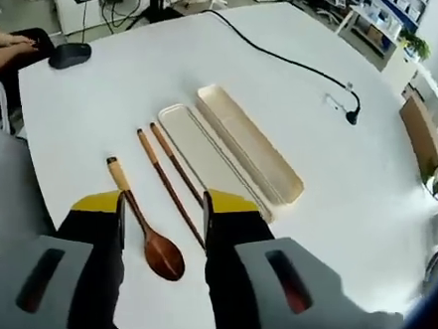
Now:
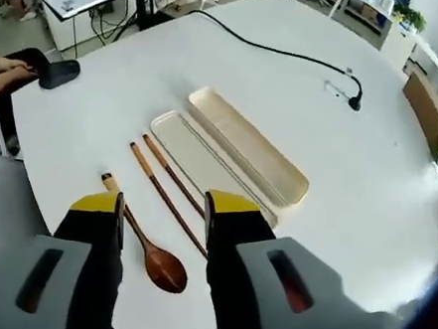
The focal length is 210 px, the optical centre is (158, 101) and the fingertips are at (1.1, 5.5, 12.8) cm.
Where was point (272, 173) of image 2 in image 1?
[271, 173]
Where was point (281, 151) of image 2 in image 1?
[281, 153]
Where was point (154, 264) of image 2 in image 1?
[153, 250]
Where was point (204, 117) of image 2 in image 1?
[210, 112]
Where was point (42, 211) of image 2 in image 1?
[43, 196]
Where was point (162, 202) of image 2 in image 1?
[164, 189]
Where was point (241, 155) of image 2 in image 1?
[244, 152]
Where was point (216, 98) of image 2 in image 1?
[223, 96]
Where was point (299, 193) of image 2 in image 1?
[294, 194]
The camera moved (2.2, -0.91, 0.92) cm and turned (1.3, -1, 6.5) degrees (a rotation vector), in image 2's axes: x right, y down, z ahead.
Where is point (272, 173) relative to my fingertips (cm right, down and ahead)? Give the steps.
Match in image 1: (271, 173)
Lens distortion: too large to triangulate
Estimated depth: about 25.7 cm
Right of the camera: about 16.3 cm
Down from the camera: about 10.3 cm
From the fingertips = (right, down, depth) - fingertips = (16.3, 10.3, 25.7) - (1.1, 5.5, 12.8) = (15.2, 4.8, 12.9) cm
Is that point where the fingertips would close? no
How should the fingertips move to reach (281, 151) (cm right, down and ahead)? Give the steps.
Match in image 1: (281, 153)
Lens distortion: too large to triangulate
Estimated depth: about 26.5 cm
Right of the camera: about 18.0 cm
Down from the camera: about 7.3 cm
From the fingertips = (right, down, depth) - fingertips = (18.0, 7.3, 26.5) - (1.1, 5.5, 12.8) = (16.9, 1.8, 13.7) cm
Is that point where the fingertips would close? no
